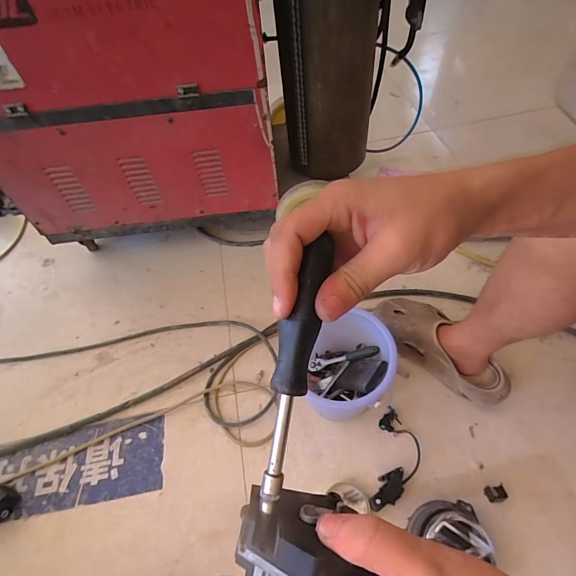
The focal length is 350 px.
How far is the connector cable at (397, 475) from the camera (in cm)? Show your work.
Endpoints: (390, 405), (377, 512)
Real span ~ 19.7 cm
Apparent span = sqrt((390 - 377)**2 + (512 - 405)**2) = 108 px
Distance = focal length * real span / apparent span = 350 * 19.7 / 108 = 63.8 cm
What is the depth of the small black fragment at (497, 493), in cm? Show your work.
Endpoints: (483, 493), (507, 493)
Real span ~ 4.2 cm
Apparent span = 507 - 483 = 24 px
Distance = focal length * real span / apparent span = 350 * 4.2 / 24 = 61.2 cm
